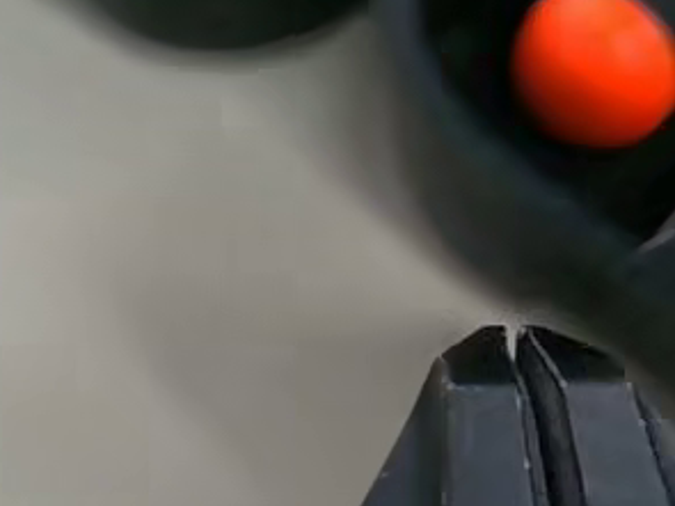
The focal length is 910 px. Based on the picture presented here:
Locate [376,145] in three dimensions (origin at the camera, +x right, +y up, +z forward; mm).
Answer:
(5, 14, 124)

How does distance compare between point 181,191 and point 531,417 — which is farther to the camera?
point 181,191

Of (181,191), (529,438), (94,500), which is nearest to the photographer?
(529,438)

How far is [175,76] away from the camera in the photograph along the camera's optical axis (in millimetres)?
133

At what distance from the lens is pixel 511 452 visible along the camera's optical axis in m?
0.07

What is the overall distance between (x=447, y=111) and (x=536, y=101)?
0.065 ft

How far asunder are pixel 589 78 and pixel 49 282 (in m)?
0.07

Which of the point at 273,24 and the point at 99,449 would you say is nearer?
the point at 99,449

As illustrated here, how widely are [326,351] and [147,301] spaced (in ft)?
0.08

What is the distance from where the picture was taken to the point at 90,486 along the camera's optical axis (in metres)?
0.10

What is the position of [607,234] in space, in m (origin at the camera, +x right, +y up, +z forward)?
(0.028, 0.002, 0.093)

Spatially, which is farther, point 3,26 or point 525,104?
point 3,26

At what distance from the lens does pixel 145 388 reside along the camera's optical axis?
0.11m

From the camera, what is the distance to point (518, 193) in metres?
0.09

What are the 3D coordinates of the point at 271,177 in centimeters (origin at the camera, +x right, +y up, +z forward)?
(-0.9, 1.0, 12.3)

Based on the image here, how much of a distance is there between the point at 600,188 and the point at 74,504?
71 millimetres

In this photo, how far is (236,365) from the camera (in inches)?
4.32

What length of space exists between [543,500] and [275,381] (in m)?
0.05

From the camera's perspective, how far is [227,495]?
3.95 inches

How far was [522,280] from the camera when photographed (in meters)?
0.11

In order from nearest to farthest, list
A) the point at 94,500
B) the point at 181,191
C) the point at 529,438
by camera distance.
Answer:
the point at 529,438 < the point at 94,500 < the point at 181,191

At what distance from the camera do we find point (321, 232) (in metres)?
0.12
